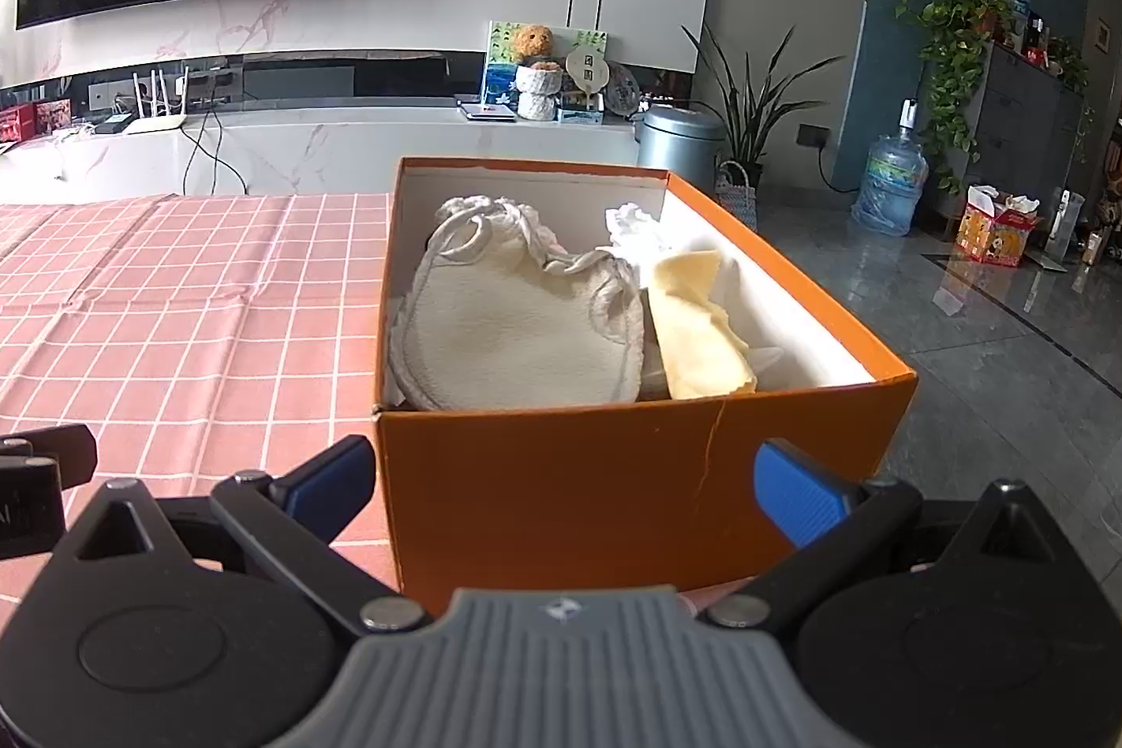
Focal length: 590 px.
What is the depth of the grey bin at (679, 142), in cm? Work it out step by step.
Physical span ≈ 25.2 cm
Edges: (634, 136), (718, 155)
Apparent span = √((718 − 634)² + (155 − 136)²) = 86 px
Distance from the camera = focal length × physical span ÷ apparent span = 590 × 25.2 ÷ 86 = 172.9 cm
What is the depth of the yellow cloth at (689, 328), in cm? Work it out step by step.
Physical span ≈ 3.7 cm
Edges: (657, 336), (728, 320)
Apparent span = √((728 − 657)² + (336 − 320)²) = 73 px
Distance from the camera = focal length × physical span ÷ apparent span = 590 × 3.7 ÷ 73 = 29.9 cm
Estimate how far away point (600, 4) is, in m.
1.80
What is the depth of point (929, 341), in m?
1.44
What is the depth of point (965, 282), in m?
1.91
